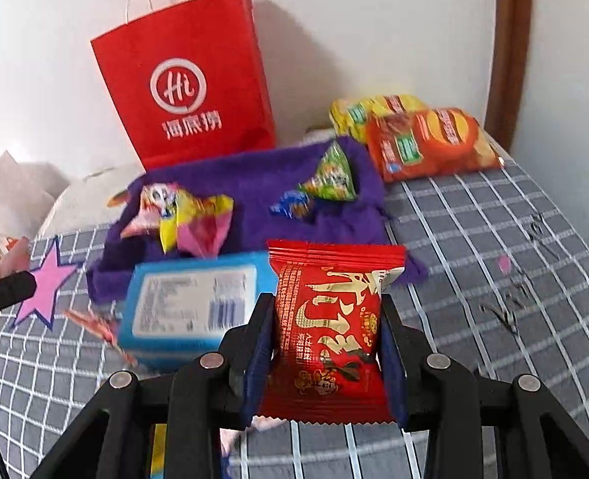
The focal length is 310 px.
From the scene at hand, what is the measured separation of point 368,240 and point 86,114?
0.59 m

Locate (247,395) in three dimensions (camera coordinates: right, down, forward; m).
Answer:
(-0.013, 0.041, 0.073)

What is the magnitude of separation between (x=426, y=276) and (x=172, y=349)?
0.25 meters

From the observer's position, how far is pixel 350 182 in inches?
13.44

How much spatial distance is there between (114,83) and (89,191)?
266 mm

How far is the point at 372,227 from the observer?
0.30 metres

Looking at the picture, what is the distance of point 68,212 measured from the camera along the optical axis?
0.50 m

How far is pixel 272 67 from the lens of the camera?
0.48 meters

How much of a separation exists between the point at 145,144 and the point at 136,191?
0.263 feet

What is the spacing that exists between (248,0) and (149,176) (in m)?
0.30

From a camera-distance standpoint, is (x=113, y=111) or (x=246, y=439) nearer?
(x=246, y=439)

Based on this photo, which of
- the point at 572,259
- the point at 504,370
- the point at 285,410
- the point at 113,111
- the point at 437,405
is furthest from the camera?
the point at 113,111

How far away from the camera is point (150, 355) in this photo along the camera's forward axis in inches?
9.52

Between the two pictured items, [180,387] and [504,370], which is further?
[504,370]

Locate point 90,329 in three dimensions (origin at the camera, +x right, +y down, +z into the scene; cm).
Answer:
(-22.9, 10.1, 28.0)

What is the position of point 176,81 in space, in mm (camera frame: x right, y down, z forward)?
(-168, -213, 365)

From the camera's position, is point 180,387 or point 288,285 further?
point 288,285

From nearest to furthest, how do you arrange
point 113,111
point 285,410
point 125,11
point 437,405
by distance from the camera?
point 437,405 < point 285,410 < point 125,11 < point 113,111

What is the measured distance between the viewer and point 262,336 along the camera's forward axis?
0.09 meters

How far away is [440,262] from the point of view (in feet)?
0.97

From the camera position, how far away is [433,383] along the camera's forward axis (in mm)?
68

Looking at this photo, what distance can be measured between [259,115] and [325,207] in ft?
0.58

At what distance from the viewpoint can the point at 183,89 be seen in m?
0.38
